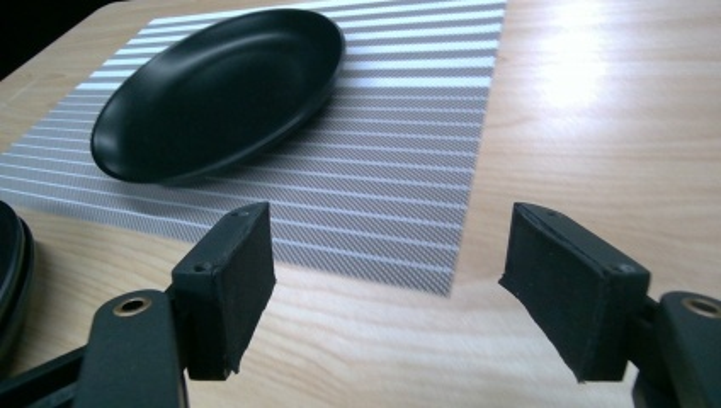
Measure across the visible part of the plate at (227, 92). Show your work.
True size ≈ 20.4 cm
Edge pixels: (96, 159), (342, 36)
Apparent size = √((342 − 96)² + (159 − 36)²) = 275 px
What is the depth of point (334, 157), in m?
0.245
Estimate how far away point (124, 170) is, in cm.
26.0
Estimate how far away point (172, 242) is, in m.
0.235
